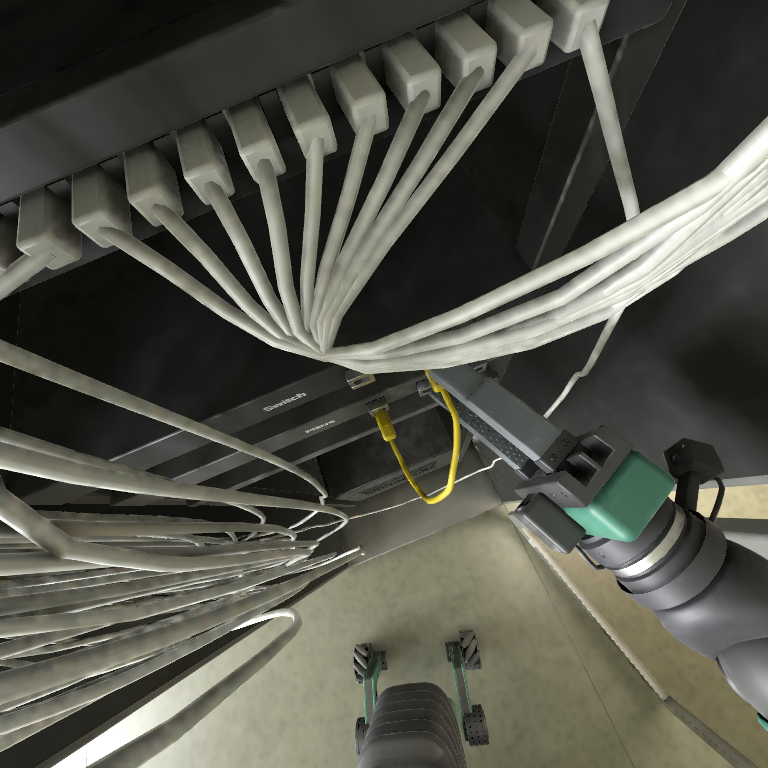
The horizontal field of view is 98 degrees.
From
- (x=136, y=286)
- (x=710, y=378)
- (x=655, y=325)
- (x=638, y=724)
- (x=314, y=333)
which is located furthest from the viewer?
(x=638, y=724)

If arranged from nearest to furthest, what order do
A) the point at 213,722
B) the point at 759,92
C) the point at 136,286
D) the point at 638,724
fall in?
the point at 759,92
the point at 136,286
the point at 638,724
the point at 213,722

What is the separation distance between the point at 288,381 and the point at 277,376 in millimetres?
11

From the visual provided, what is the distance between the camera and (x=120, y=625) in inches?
16.79

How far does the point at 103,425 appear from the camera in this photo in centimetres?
28.6

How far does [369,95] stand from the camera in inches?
3.82

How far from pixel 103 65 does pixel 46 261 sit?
5.8cm

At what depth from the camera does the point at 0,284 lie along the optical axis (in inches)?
3.98

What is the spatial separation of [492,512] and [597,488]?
1412 millimetres

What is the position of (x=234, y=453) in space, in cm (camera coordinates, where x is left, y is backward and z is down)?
(16.2, -36.1, 7.5)

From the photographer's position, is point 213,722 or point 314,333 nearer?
point 314,333

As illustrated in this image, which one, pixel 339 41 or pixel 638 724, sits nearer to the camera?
pixel 339 41

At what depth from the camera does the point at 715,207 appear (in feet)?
0.250

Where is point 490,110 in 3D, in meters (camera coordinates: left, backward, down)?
(-0.034, -0.106, -0.087)

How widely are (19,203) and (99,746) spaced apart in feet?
7.438

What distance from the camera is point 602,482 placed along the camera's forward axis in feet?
0.617

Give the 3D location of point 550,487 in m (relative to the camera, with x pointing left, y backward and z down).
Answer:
(-0.103, -0.207, 0.064)

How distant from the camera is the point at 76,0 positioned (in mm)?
110

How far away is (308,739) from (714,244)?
1.879 meters

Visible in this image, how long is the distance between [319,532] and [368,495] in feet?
0.817

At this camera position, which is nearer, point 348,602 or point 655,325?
point 655,325

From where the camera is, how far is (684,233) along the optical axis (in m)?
0.083

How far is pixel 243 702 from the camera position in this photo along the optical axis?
135.4 cm
